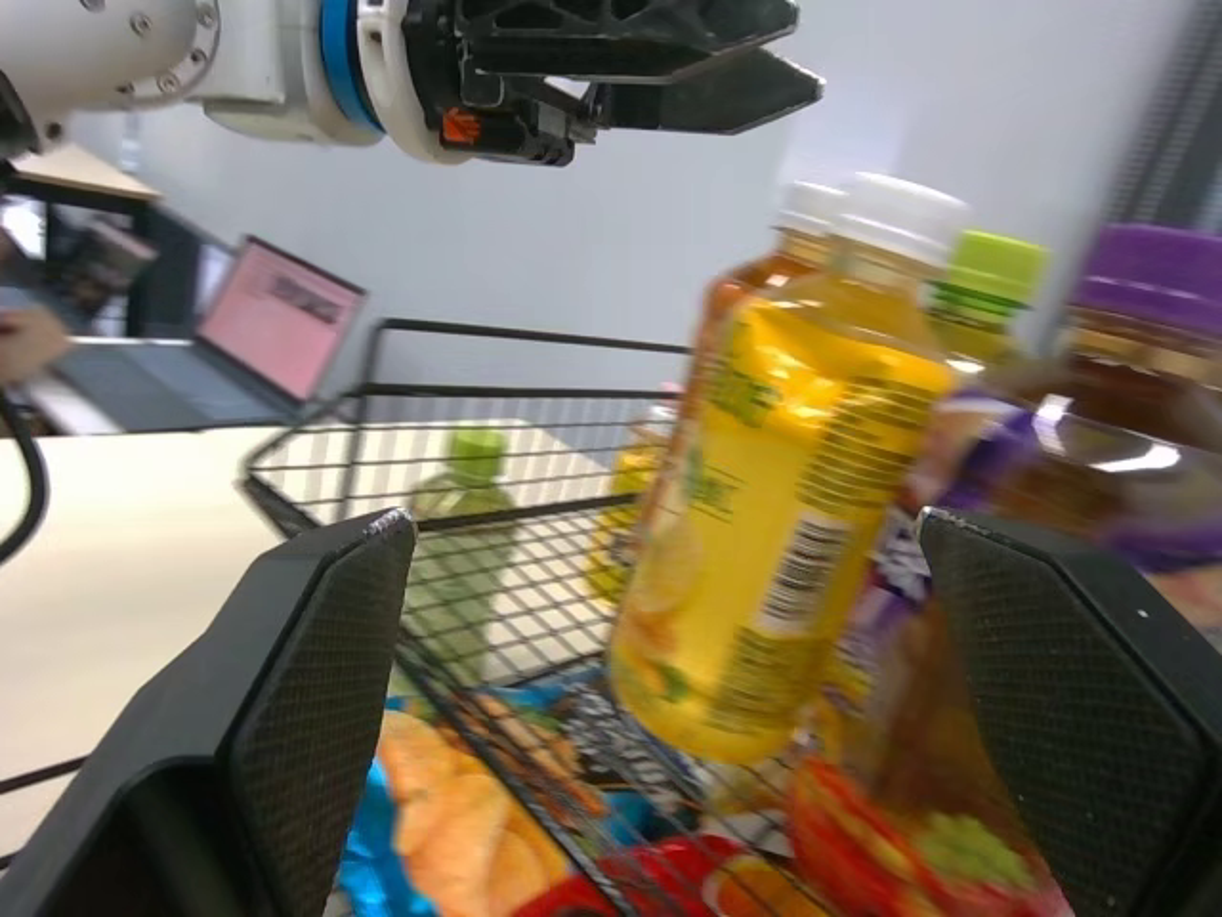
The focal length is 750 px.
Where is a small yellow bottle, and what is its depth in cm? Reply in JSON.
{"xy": [829, 377], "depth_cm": 17.1}
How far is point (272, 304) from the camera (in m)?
1.114
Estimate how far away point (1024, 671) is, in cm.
8.0
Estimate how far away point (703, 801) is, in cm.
30.6
